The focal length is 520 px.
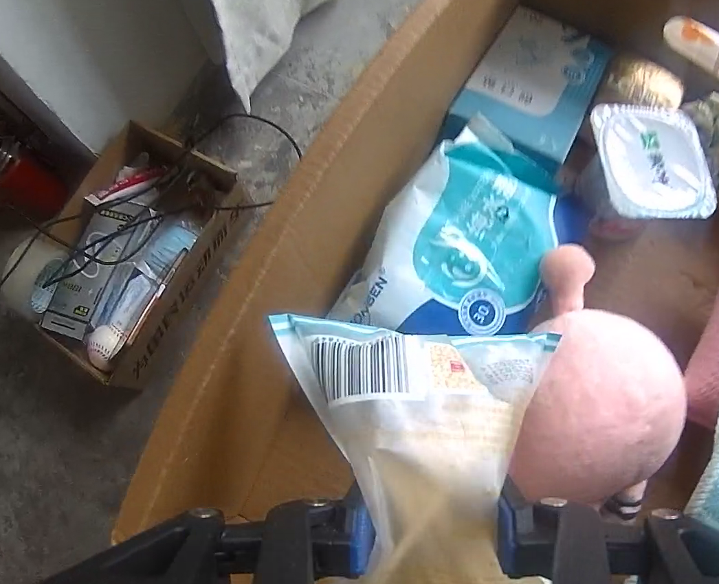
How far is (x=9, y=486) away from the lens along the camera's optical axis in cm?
66.4

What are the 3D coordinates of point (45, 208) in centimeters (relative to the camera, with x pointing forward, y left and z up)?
(72.7, 52.0, 15.1)

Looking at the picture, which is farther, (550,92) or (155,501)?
(550,92)

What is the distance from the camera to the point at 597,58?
28.6cm

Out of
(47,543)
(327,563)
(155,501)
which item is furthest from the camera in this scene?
(47,543)

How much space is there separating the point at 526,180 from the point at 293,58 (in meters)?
0.707

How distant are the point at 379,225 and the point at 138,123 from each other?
600mm

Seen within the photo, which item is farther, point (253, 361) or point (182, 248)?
point (182, 248)

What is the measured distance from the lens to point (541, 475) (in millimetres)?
189

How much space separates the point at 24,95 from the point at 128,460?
533 millimetres

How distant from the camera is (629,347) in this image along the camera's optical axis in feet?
0.646

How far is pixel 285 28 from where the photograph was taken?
2.543 feet

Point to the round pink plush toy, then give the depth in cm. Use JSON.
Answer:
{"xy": [599, 400], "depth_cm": 18.3}

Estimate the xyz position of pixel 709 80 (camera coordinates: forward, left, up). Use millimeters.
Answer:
(265, -223, 152)

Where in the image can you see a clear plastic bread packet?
(427,400)

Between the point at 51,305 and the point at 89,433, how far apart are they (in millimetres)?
204

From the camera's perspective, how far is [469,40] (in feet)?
0.806

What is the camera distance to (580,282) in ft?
0.709

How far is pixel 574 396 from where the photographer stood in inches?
7.35
